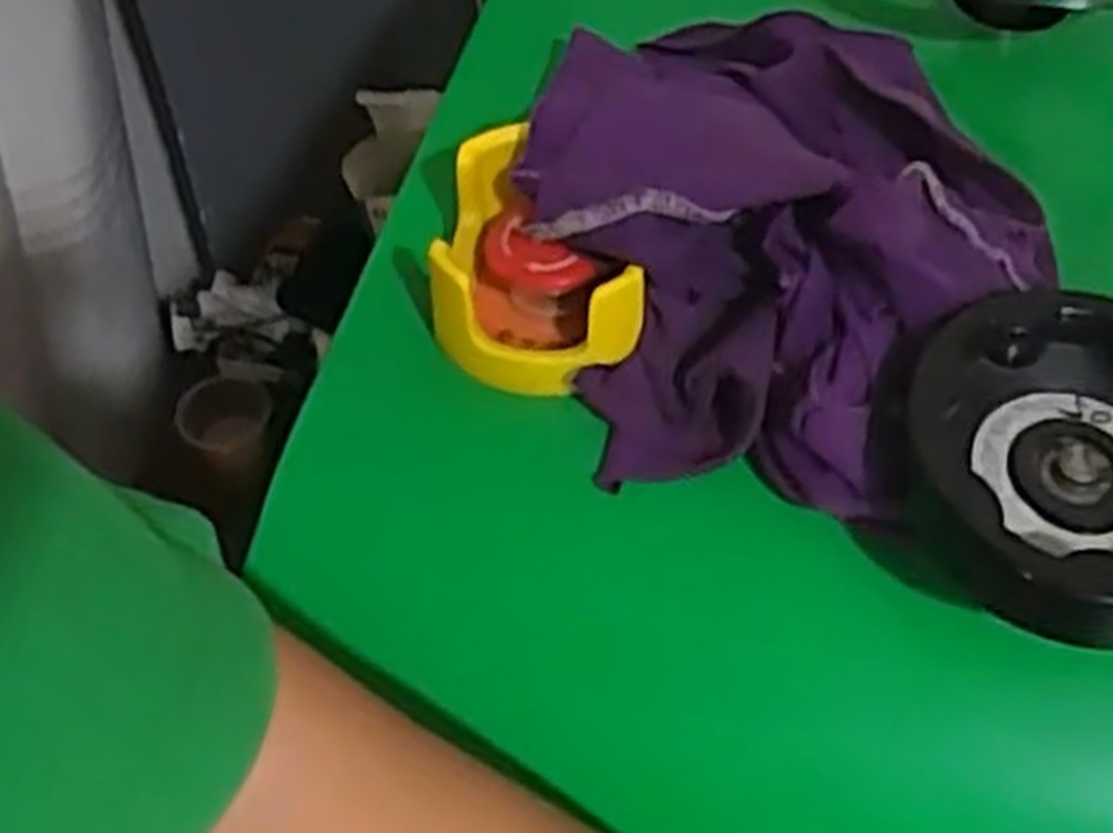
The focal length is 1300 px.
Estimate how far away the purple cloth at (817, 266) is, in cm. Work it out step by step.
Edges: (526, 225), (1047, 225)
Real size ≈ 16.7 cm
Size in pixels = 1047 - 526 = 521 px
Depth = focal length * real size / size in pixels = 1300 * 16.7 / 521 = 41.7 cm
